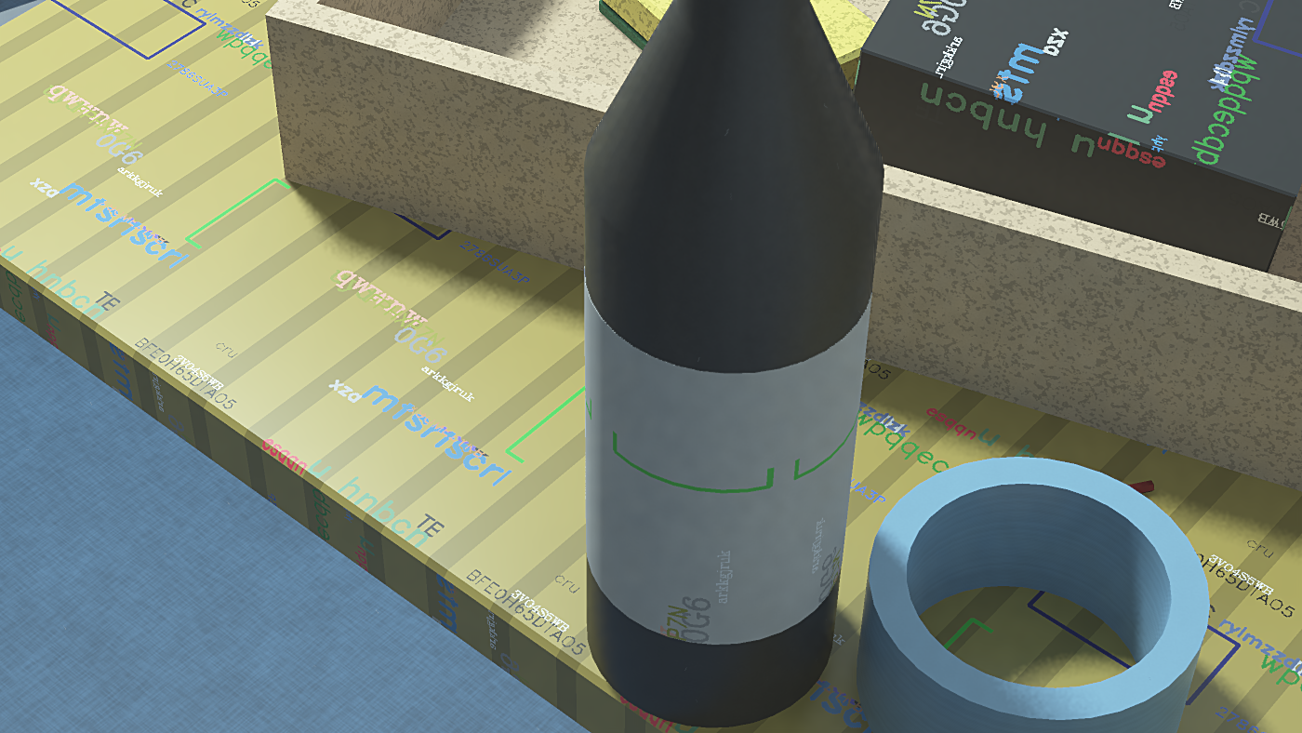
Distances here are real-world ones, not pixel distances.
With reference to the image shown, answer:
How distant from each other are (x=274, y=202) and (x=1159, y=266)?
322 millimetres

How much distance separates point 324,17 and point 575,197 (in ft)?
0.350

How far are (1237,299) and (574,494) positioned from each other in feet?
0.714

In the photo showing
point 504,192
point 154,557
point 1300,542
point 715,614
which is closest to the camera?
point 715,614

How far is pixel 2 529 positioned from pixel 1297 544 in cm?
143.4

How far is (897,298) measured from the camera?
80.0 cm

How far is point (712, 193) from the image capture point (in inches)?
22.66

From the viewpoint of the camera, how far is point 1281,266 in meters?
0.856

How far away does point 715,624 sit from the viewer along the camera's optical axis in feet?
2.229

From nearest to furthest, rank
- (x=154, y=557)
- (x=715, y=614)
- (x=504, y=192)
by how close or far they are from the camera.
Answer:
(x=715, y=614), (x=504, y=192), (x=154, y=557)

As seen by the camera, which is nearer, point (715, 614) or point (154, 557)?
point (715, 614)

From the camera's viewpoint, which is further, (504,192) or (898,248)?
(504,192)

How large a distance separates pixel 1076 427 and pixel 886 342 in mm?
69

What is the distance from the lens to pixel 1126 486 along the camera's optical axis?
72.0cm

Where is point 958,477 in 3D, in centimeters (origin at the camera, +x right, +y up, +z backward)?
(9.2, -3.3, -72.2)

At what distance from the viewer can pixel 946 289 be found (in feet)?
2.587

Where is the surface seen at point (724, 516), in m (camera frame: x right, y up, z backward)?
(0.020, -0.040, -0.647)

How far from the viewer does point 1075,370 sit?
2.590 feet

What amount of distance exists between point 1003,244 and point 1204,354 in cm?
7.3

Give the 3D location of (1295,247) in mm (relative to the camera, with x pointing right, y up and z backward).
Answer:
(231, 42, -863)

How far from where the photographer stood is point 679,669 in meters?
0.697

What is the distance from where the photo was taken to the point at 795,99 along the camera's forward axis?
22.45 inches
